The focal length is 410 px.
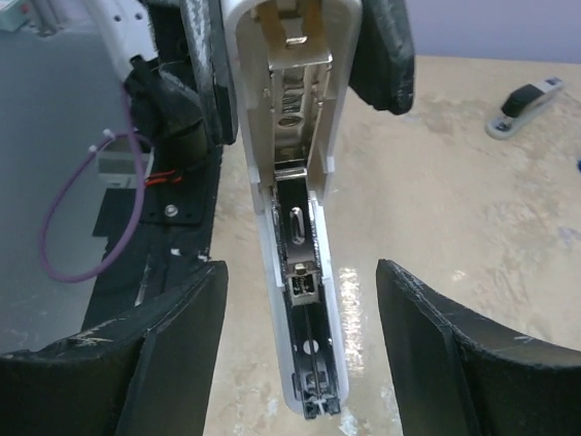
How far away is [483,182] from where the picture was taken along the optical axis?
0.51m

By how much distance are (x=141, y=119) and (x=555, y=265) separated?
475 mm

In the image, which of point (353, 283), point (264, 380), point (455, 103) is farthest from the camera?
point (455, 103)

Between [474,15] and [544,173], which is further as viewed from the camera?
[474,15]

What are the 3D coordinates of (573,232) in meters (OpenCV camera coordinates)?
(0.340, 0.017, 0.472)

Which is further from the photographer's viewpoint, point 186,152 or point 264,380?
point 186,152

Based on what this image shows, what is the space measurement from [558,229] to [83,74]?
2.194 ft

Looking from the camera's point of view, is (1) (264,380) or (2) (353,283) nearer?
(1) (264,380)

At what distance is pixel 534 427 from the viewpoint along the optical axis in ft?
0.17

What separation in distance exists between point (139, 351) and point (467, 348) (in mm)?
57

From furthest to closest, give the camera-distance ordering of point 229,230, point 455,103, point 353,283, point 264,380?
point 455,103
point 229,230
point 353,283
point 264,380

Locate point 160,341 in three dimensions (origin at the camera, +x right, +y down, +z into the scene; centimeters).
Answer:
(-2.6, 2.5, 8.1)

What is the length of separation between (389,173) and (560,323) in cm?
25.0

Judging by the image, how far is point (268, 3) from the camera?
0.09 m

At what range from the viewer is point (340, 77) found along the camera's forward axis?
0.10 meters

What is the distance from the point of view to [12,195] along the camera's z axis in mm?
470

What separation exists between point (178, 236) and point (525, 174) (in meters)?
0.45

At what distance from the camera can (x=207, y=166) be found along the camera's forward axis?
0.50 meters

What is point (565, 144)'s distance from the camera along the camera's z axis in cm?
55.4

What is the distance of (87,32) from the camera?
646 mm

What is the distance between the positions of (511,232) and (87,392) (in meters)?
0.51

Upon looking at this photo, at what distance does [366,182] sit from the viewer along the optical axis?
1.653 ft

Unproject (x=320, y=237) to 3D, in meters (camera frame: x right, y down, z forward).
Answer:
(0.011, 0.007, 0.149)
